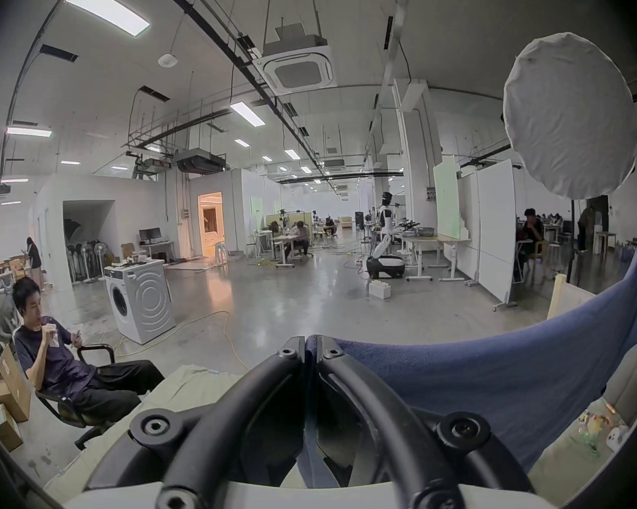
**Question:** Which is closest to the camera between the spot at (374, 256) and the spot at (445, 126)?
**Answer:** Pretty sure it's the spot at (374, 256).

**Question:** Estimate the camera's range to the spot at (392, 149). Measure in m.
**Answer:** 6.06 meters.

**Question:** distance camera the spot at (254, 246)
Measure in m.
**Answer:** Close to 6.45 meters.

**Question:** Which is more close to camera, the spot at (194, 259) or the spot at (413, 158)?
**Answer:** I'd say the spot at (413, 158).

**Question:** the depth at the spot at (175, 245)? Measure in m.
**Answer:** Roughly 5.83 meters.

